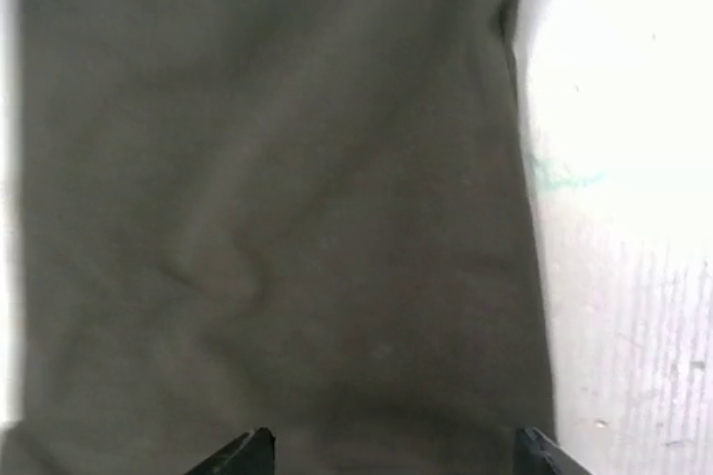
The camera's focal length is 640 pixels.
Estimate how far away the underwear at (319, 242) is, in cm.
20.3
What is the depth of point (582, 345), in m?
0.184
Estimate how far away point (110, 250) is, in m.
0.201
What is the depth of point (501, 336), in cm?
18.7
